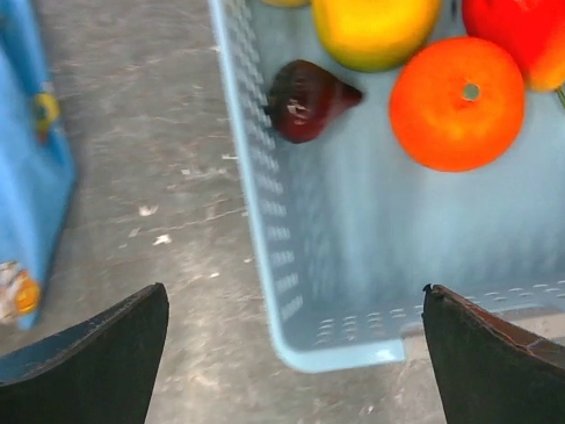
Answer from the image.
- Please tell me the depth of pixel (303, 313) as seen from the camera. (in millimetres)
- Estimated at 278 millimetres.
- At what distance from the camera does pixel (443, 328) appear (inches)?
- Pixel (443, 328) sits about 4.9 inches away.
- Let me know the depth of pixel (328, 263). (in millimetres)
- Approximately 306 millimetres.
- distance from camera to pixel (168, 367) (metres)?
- It's roughly 0.325 metres from the lens.
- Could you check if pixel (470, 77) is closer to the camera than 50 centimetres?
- Yes
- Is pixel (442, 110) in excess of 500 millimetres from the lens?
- No
